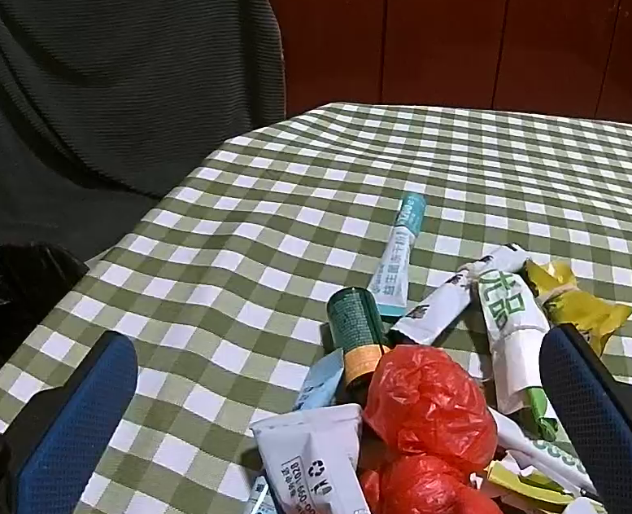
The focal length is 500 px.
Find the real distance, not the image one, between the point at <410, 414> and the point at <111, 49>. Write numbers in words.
One thousand three hundred sixteen millimetres.

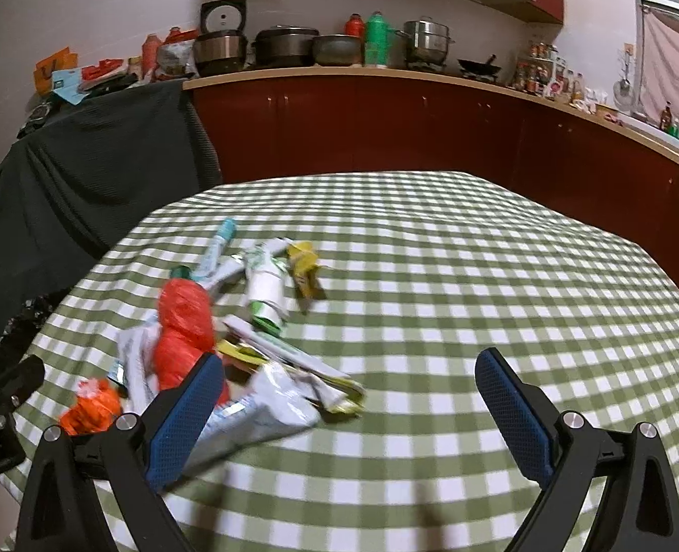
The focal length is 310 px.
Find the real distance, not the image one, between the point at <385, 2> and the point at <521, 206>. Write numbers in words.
One thousand seven hundred eighty-six millimetres.

